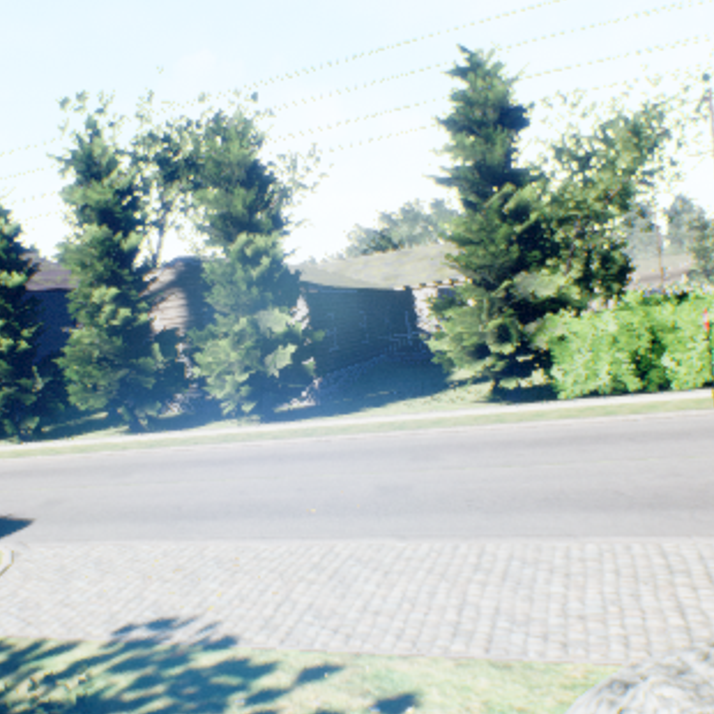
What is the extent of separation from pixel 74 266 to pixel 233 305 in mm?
6145

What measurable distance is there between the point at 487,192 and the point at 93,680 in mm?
18869

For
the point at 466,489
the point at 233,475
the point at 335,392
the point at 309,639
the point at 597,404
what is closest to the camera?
the point at 309,639

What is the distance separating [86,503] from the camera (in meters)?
15.8

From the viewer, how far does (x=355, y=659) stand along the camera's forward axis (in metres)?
7.21

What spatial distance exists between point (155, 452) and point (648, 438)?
44.9 ft

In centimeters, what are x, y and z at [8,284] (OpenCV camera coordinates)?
(-1399, -291, 2824)

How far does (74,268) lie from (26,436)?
8175 mm

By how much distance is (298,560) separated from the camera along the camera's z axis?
1015 centimetres

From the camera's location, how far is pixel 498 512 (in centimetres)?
1165

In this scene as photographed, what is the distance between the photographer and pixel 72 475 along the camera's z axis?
64.3ft

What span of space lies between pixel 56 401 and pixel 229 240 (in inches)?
398

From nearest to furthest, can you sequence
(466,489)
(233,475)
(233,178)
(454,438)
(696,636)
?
(696,636), (466,489), (233,475), (454,438), (233,178)

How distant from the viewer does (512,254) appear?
889 inches

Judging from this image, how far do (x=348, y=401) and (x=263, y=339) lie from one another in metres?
4.90

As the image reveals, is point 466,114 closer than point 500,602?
No

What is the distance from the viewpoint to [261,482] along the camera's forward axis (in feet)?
52.0

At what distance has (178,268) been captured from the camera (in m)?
30.6

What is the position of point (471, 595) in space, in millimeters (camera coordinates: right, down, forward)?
(1240, 2667, 8384)

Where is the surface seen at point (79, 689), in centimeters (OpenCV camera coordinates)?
(-278, 332, 708)

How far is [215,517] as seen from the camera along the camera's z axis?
13.2 m

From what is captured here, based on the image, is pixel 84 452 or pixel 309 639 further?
pixel 84 452

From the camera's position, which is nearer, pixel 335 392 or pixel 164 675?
pixel 164 675
